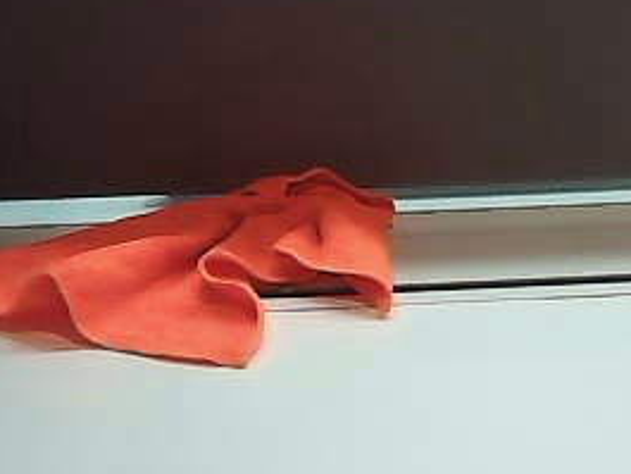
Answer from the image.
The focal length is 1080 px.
Which one's further back, the point at (520, 127) or the point at (417, 298)?
Answer:
My answer is the point at (520, 127).
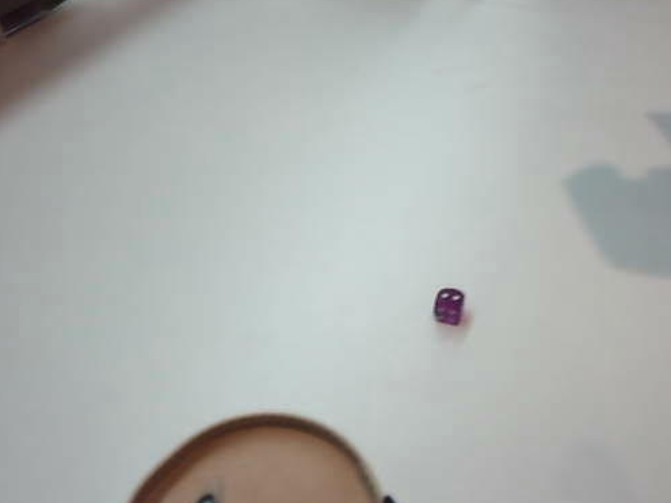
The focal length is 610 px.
Which one's further back, the point at (138, 453) or the point at (334, 134)?
Answer:
My answer is the point at (334, 134).
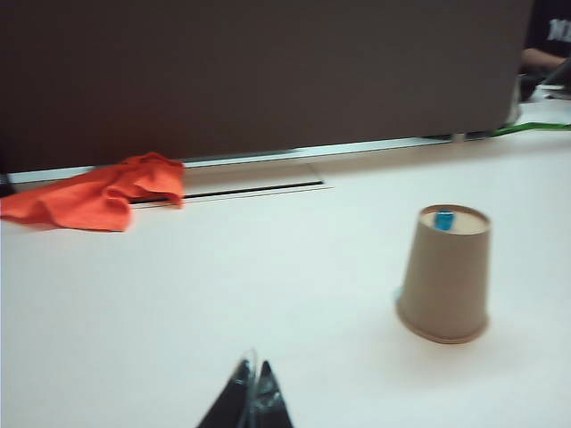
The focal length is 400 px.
Which one's further back, the point at (315, 410) or the point at (205, 295)?
Answer:
My answer is the point at (205, 295).
